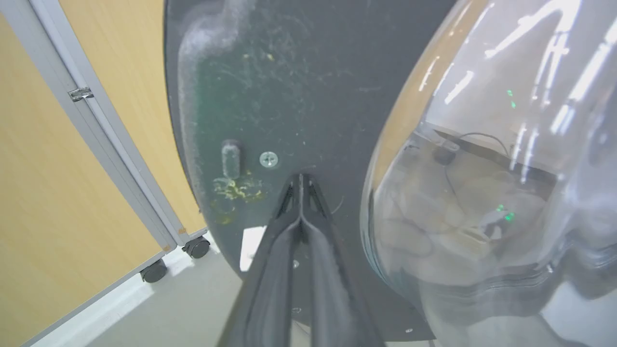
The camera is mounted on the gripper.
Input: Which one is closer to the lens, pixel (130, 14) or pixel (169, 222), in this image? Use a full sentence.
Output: In this photo, of pixel (130, 14) and pixel (169, 222), the one closer to the camera is pixel (130, 14).
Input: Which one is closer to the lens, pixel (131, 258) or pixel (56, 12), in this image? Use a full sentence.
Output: In this photo, of pixel (131, 258) and pixel (56, 12), the one closer to the camera is pixel (56, 12).
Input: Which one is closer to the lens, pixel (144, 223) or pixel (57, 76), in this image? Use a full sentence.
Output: In this photo, of pixel (144, 223) and pixel (57, 76), the one closer to the camera is pixel (57, 76).
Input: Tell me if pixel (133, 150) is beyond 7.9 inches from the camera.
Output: yes
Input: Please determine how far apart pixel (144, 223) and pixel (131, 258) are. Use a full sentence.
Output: The distance from pixel (144, 223) to pixel (131, 258) is 4.0 inches.
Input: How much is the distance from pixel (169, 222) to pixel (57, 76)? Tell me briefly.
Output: Straight-line distance, pixel (169, 222) to pixel (57, 76): 13.2 inches.
